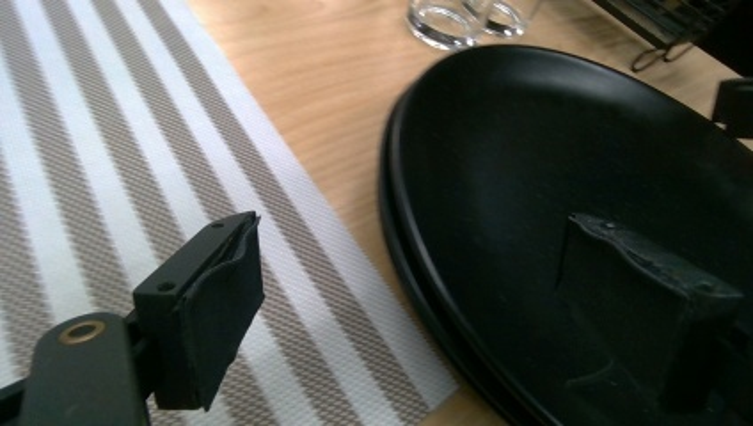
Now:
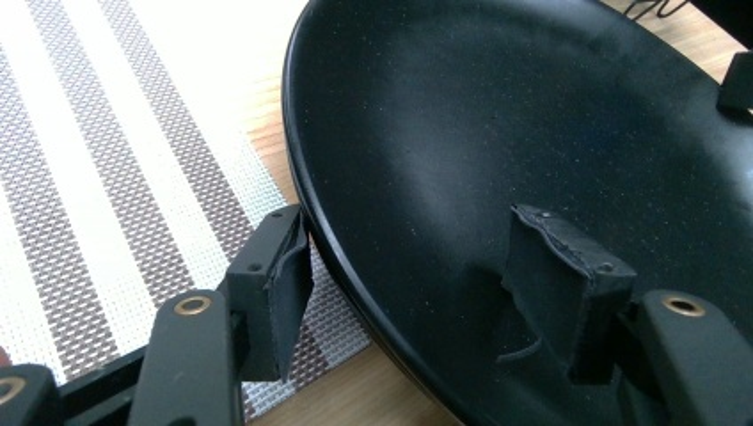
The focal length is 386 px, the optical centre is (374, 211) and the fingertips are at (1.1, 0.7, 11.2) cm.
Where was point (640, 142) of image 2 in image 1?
[666, 192]
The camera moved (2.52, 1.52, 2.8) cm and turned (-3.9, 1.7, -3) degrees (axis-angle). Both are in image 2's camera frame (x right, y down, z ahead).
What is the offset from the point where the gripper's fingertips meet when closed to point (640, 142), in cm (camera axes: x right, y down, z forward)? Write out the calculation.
In image 1: (666, 192)
Lens distortion: small
With the camera's turn undone = (666, 192) rotated by (3.9, -1.7, 3) degrees = (651, 181)
Disparity in y = 181 - 142 = 39 px
Pixels from centre = 181 - 211 = -30 px
Depth = (focal length × move down - pixels from centre × move ahead) / disparity = (386 × 1.52 - (-30) × 2.8) / 39 = (586.72 - (-84)) / 39 = 670.72 / 39 = 17.2 cm
Right of the camera = (x - centre x) × depth / focal length = (640 - 374) × 17.2 / 386 = 11.9 cm
Down from the camera = (y - centre y) × depth / focal length = (142 - 211) × 17.2 / 386 = -3.1 cm
From the fingertips = (right, down, depth) - fingertips = (11.9, -3.1, 17.2) - (1.1, 0.7, 11.2) = (10.8, -3.8, 6.0) cm
Would closing now pinch that exact spot? no
